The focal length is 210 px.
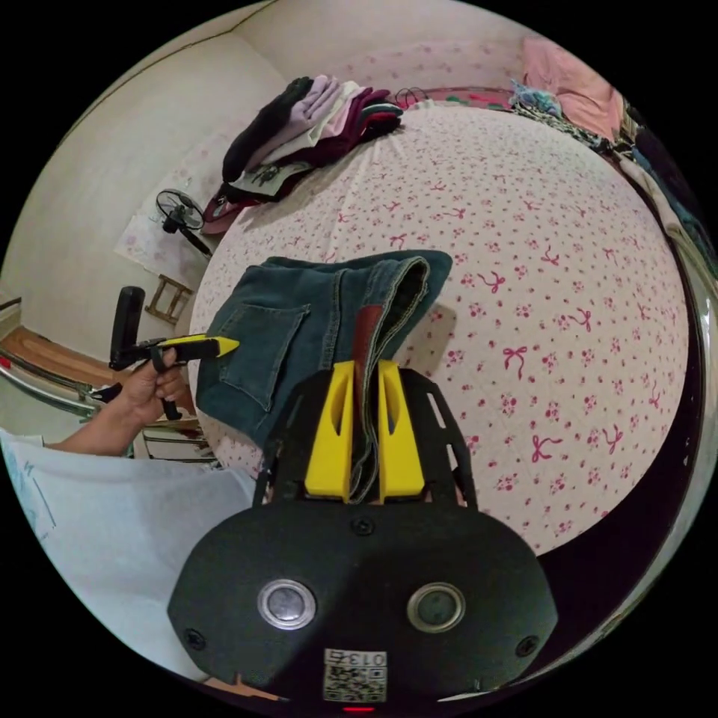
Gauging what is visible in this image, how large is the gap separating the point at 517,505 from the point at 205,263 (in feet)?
7.203

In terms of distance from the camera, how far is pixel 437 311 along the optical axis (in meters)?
0.219

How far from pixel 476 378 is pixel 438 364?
0.041m

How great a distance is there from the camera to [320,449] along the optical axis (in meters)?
0.071

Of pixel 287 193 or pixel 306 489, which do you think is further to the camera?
pixel 287 193

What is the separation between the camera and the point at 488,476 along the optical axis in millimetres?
156

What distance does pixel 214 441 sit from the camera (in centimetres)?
33.0

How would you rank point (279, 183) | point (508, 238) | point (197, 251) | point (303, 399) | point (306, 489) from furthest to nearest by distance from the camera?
point (197, 251) > point (279, 183) > point (508, 238) > point (303, 399) > point (306, 489)

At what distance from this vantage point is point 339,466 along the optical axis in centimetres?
6.5

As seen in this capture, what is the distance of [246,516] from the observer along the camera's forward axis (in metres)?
0.044

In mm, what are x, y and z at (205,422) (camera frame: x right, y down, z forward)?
(-323, 120, 358)

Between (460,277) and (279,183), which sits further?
(279,183)

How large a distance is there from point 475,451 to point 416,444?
140 millimetres

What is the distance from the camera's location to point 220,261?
1.815 feet

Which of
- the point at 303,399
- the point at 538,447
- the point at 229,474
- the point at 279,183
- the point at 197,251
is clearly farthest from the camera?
the point at 197,251

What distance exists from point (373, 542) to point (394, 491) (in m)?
0.020

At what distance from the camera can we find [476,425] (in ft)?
0.572

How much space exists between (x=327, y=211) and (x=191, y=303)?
1.638 meters

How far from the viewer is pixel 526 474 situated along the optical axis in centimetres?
14.0

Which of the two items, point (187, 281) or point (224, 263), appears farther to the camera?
point (187, 281)

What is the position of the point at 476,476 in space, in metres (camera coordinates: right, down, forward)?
(0.108, 0.103, 0.161)

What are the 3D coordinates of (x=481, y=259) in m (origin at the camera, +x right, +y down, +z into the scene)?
(0.147, -0.126, 0.210)

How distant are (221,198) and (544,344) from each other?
2213 mm
